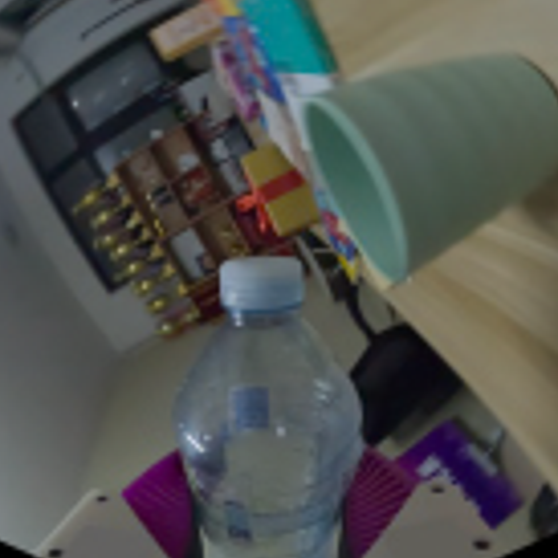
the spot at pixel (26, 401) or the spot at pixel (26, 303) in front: spot at pixel (26, 401)
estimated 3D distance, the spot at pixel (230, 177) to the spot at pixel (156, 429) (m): 2.2
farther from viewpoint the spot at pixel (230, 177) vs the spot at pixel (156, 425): spot at pixel (230, 177)
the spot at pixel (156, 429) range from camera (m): 2.4
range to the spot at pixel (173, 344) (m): 3.4
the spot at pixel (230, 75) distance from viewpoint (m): 0.7
